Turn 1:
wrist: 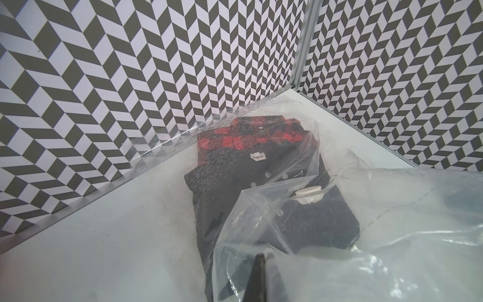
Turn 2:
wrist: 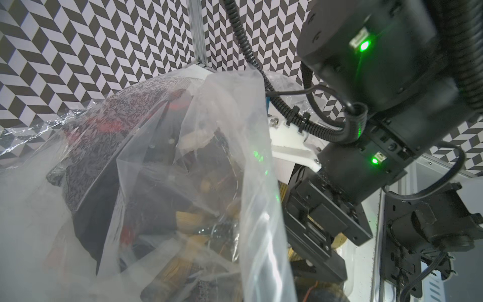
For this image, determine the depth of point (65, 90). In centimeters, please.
Approx. 37.4 cm.

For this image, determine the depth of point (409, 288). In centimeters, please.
Approx. 28.8 cm.

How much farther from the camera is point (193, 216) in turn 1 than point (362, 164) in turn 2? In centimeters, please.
20.1 cm.

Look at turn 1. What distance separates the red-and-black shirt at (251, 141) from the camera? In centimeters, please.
Approx. 43.4 cm.

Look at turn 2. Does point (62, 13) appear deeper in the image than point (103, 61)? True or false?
False.

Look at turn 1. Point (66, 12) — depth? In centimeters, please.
Approx. 20.7 cm.

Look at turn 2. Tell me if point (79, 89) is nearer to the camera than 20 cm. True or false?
False.

